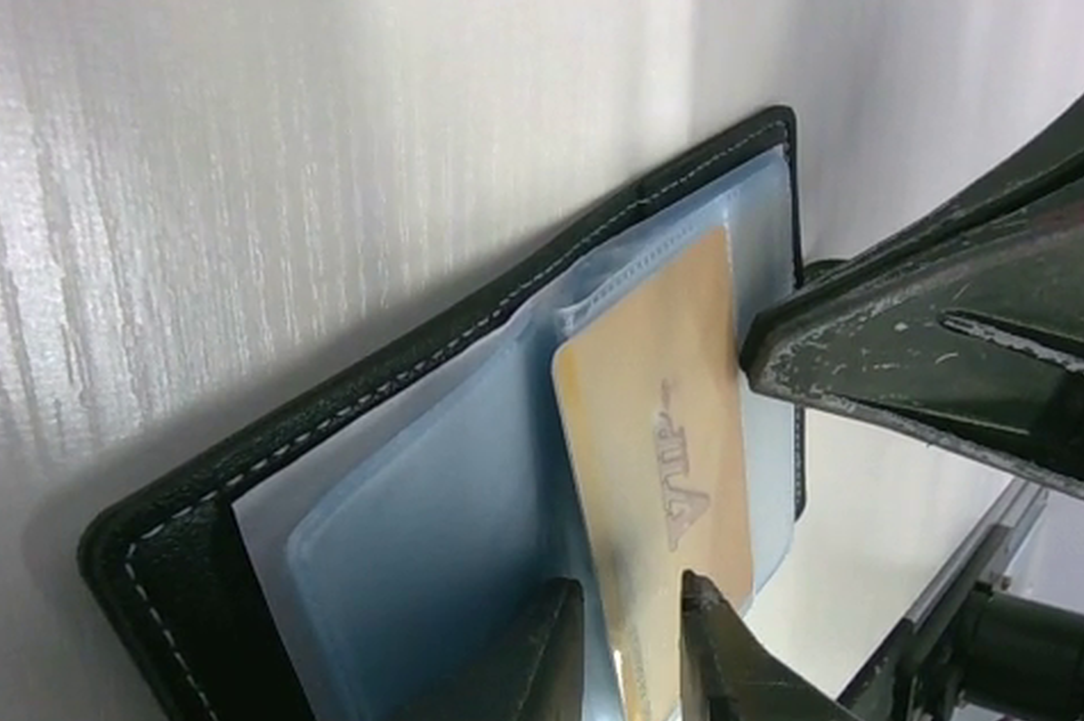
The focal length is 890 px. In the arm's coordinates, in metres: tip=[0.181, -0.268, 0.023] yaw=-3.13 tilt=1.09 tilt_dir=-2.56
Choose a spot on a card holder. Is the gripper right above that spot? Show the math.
Card holder: at (261, 509)
Going straight down, the gripper lands at: (609, 592)
Gap right in the picture ≈ -0.057 m
Gap up in the picture ≈ 0.034 m
Picture right, in the arm's axes = (cos(yaw), sin(yaw)) = (cos(-3.13), sin(-3.13)) = (-1.000, -0.012)
Picture up, in the arm's axes = (-sin(yaw), cos(yaw)) = (0.012, -1.000)
Move = gap right × picture right + gap up × picture up = -0.057 × (-1.000, -0.012) + 0.034 × (0.012, -1.000) = (0.057, -0.033) m
Goal = tip + move = (0.181, -0.268) + (0.057, -0.033) = (0.238, -0.301) m
Distance to move = √(0.057² + (-0.033)²) = 0.066 m
Lined up (within 0.02 m)? 0.066 ≥ 0.02, so no
